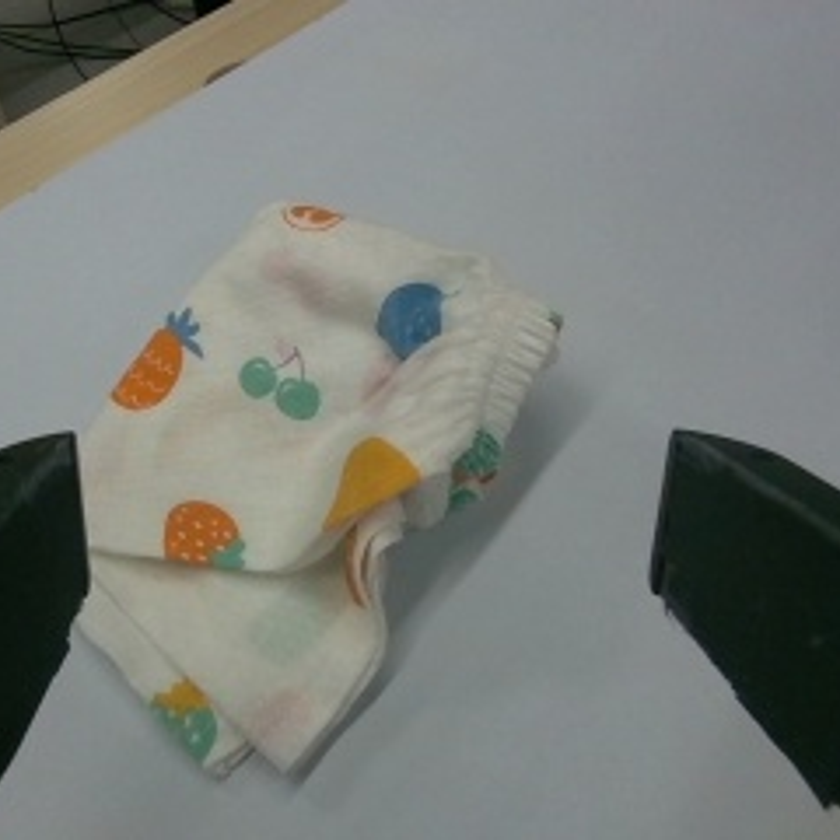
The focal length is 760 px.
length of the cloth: 16 centimeters
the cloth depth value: 25 centimeters
